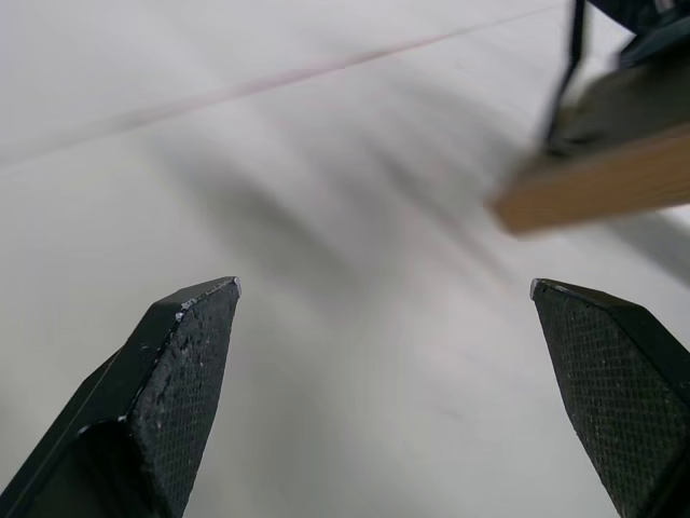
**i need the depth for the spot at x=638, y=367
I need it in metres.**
0.064 m

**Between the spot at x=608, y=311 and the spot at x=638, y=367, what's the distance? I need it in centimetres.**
1.2 cm

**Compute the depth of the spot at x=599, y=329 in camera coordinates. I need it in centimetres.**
7.5 cm

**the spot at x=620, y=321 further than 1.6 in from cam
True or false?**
true

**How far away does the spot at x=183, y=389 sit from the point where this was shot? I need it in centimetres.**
7.0 cm

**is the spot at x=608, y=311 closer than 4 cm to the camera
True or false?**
false

